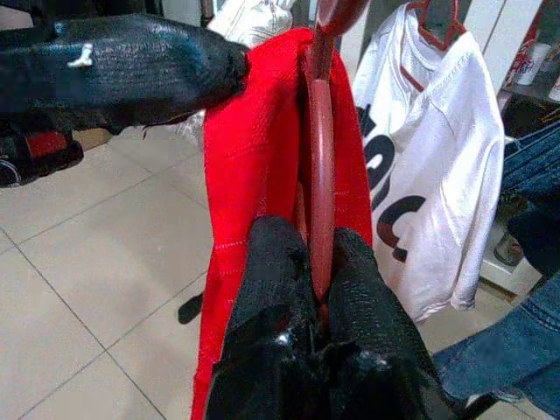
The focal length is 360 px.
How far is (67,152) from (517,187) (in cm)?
39.0

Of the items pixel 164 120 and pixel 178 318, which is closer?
pixel 164 120

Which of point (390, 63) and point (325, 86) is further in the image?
point (390, 63)

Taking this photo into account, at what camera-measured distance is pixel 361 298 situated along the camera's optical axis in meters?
0.064

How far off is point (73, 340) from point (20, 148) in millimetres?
944

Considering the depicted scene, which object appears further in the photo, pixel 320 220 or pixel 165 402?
pixel 165 402

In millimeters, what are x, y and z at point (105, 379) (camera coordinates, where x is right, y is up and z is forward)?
(-393, -396, 814)

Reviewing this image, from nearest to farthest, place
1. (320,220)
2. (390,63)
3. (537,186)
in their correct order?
(320,220) → (537,186) → (390,63)

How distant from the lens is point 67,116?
0.099m

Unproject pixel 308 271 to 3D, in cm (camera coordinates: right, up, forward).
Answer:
(0.7, -1.3, 7.3)

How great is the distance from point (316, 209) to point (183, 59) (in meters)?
0.055

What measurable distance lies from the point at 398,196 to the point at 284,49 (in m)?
0.368

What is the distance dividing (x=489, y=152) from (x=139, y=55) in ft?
1.022

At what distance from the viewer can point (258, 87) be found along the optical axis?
0.333 ft

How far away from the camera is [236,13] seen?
0.456 metres

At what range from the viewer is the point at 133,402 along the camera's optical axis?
78.1 cm

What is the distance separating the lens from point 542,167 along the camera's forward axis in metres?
0.329

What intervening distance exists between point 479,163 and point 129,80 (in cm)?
31.4

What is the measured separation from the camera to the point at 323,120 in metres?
0.089

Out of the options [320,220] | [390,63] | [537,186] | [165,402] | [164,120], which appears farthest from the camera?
[165,402]

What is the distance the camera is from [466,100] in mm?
334

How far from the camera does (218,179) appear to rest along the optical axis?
10.5 centimetres

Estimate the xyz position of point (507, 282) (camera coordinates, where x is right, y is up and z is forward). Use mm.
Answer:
(689, -221, 1035)
